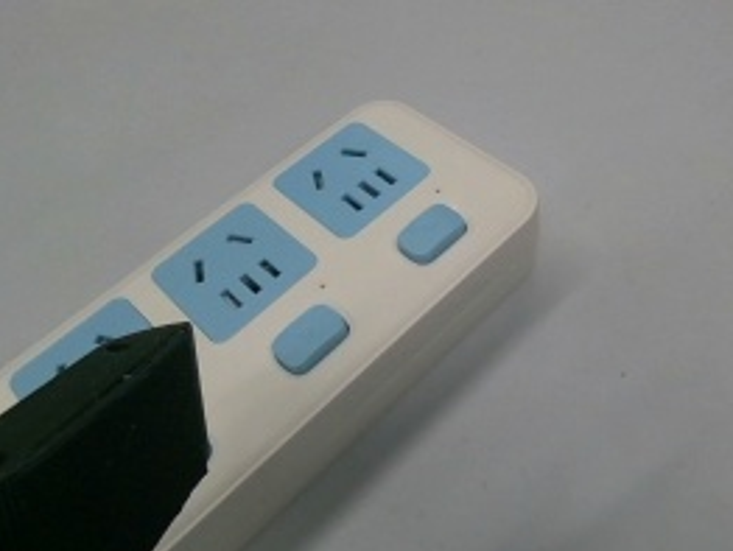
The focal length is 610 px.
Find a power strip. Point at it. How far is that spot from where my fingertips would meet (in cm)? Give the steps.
Where the fingertips would meet: at (507, 346), depth ≈ 11.2 cm
Power strip: at (342, 269), depth ≈ 15.6 cm
Ahead = object depth - fingertip depth = 15.6 - 11.2 = 4.4 cm
Right of the fingertips ≈ -3.8 cm
Down from the fingertips ≈ -1.9 cm
Straight-line distance = √(ahead² + right² + down²) = √(4.4² + (-3.8)² + (-1.9)²) = 6.1 cm
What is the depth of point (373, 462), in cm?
16.1
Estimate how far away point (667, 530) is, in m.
0.15
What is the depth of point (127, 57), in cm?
26.0
